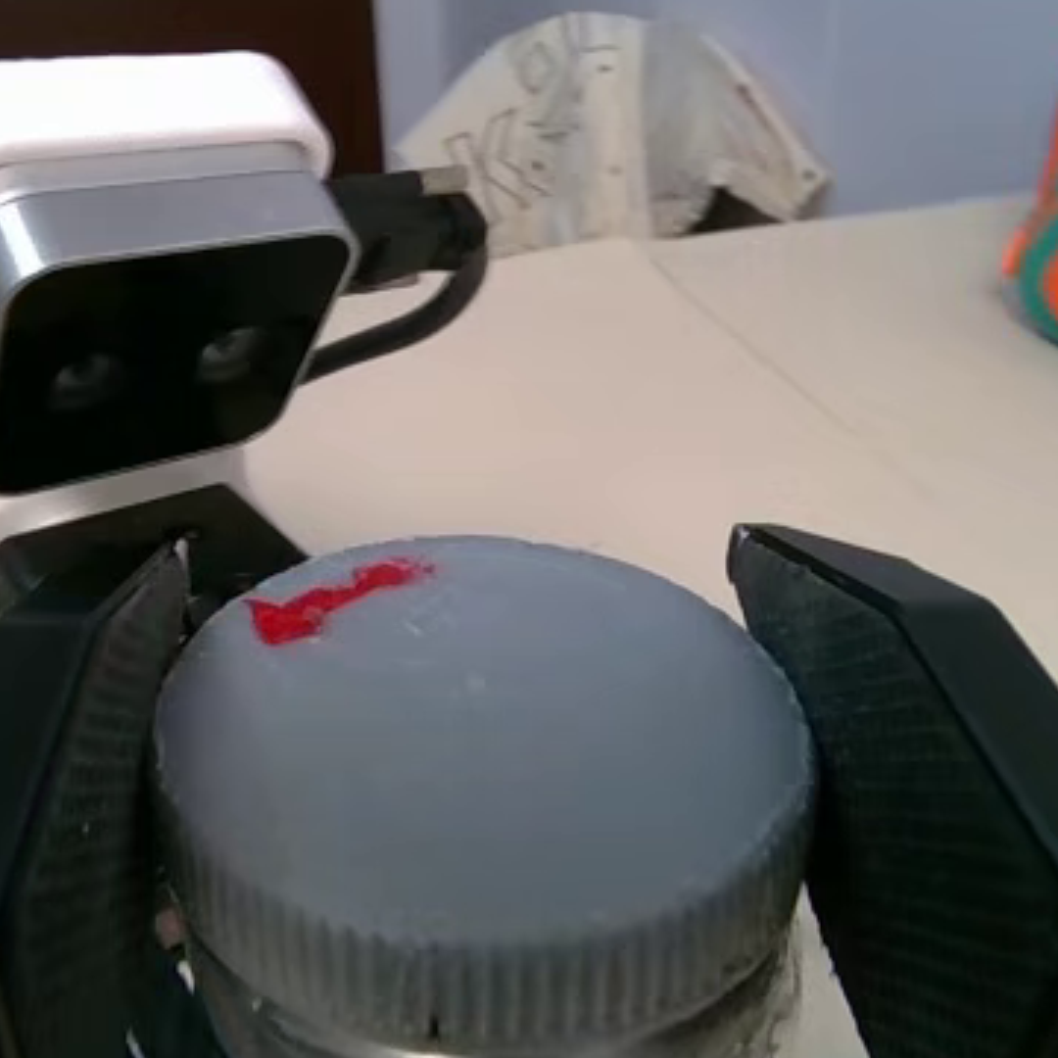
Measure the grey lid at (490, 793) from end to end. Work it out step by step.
True size ≈ 4.3 cm
Edge pixels: (160, 793), (809, 793)
Size in pixels = 809 - 160 = 649 px
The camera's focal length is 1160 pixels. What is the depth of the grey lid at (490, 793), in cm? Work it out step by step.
Distance from the camera = focal length · true size / size in pixels = 1160 · 4.3 / 649 = 7.7 cm
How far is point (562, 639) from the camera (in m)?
0.088
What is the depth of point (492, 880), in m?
0.070
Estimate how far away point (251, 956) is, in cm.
7.4
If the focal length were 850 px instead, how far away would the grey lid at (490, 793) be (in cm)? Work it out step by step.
Distance from the camera = focal length · true size / size in pixels = 850 · 4.3 / 649 = 5.6 cm
